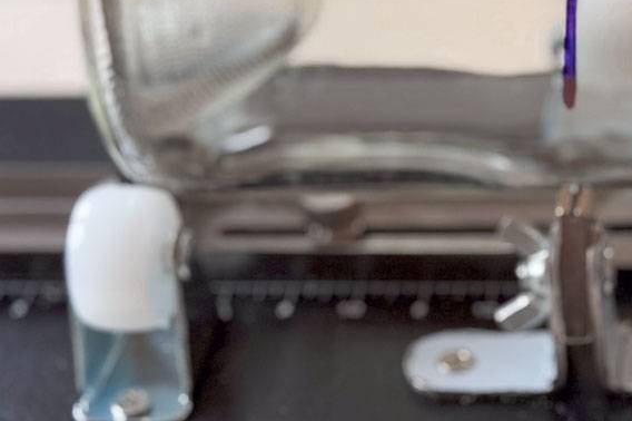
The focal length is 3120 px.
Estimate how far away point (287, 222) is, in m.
0.628
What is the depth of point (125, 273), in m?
0.583
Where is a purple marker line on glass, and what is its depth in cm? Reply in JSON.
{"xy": [569, 54], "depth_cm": 59.3}
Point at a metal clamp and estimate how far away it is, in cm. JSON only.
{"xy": [581, 332], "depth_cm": 58.3}
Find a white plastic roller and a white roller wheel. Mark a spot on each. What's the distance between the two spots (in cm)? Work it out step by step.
White plastic roller: at (615, 79), depth: about 60.8 cm
White roller wheel: at (122, 257), depth: about 58.3 cm
Gap across the image: about 9.8 cm
Depth gap = 60.8 - 58.3 = 2.5 cm
Straight-line distance = sqrt(gap across the image^2 + depth gap^2) = sqrt(9.8^2 + 2.5^2) = 10.1 cm
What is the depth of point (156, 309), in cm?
58.7
